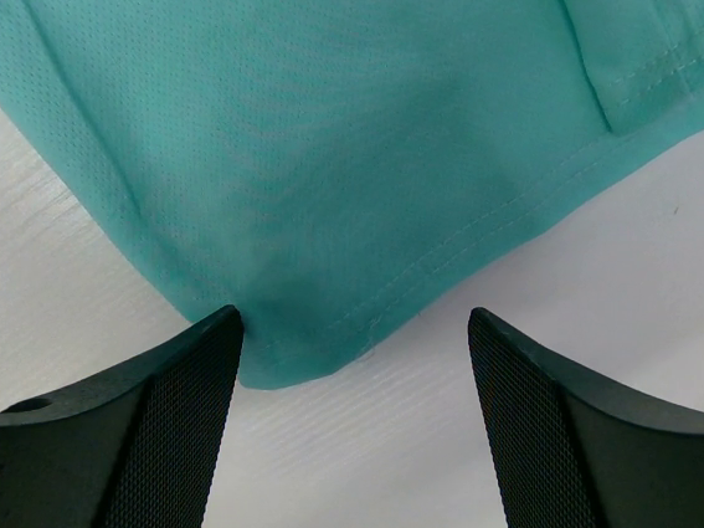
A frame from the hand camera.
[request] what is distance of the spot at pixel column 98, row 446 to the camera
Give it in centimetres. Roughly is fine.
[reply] About 7 cm.
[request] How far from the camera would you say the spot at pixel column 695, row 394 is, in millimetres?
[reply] About 190 mm.
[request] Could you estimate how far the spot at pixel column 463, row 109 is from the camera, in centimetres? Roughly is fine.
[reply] About 14 cm.
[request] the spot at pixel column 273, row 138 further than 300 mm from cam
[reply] Nope.
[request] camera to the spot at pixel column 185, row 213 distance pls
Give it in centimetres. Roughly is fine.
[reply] About 14 cm.
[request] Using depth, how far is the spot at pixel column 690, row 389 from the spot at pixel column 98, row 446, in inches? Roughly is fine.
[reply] About 8 in.
